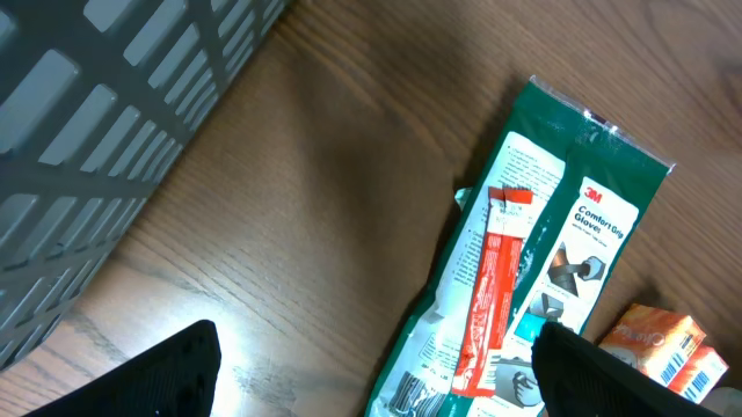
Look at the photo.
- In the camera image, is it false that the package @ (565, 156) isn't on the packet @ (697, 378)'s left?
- Yes
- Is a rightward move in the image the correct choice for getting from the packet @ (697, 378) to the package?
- No
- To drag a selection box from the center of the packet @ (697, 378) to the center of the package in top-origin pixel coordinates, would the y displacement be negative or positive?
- Negative
